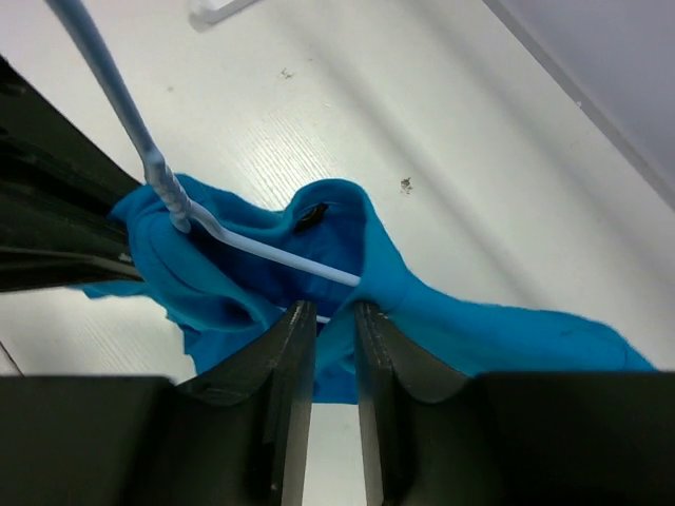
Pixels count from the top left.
The distance from the camera to pixel (90, 160) is 12.6 cm.
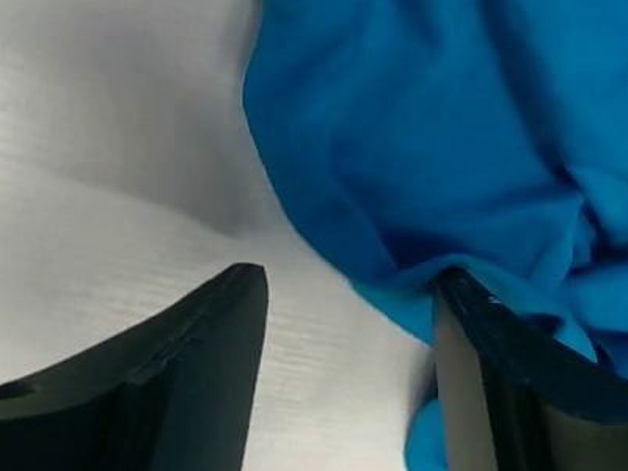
The distance from the camera to pixel (236, 157) is 14.6 cm.
